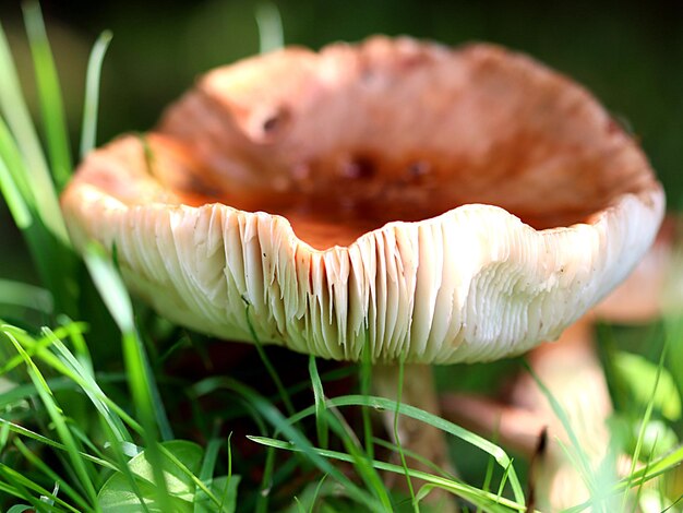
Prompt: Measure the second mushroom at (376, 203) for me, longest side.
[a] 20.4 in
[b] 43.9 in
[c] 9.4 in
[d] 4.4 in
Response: [d] 4.4 in

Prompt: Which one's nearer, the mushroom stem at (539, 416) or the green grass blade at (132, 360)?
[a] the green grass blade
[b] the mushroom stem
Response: [a] the green grass blade

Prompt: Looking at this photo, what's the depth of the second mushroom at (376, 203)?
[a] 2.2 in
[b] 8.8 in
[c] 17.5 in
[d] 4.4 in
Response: [b] 8.8 in

